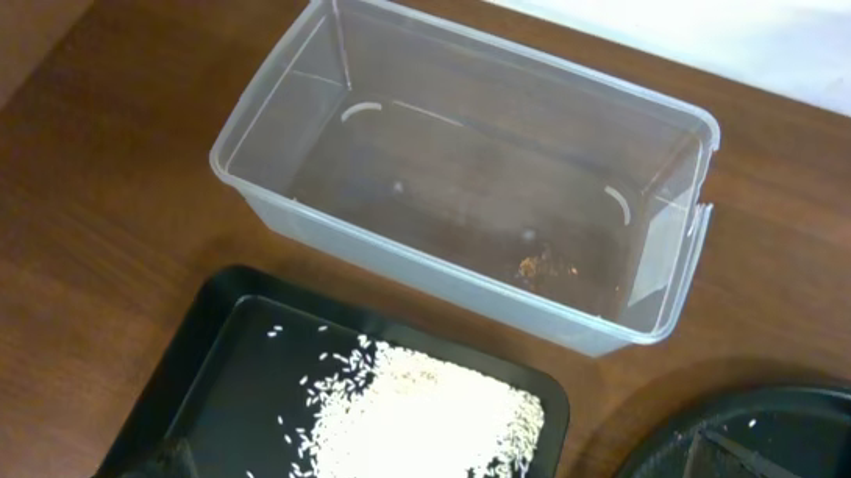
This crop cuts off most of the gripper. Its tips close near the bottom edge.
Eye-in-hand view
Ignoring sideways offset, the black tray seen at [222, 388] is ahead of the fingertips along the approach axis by 228 mm.
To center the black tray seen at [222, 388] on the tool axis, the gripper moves 164 mm to the left and 161 mm down.
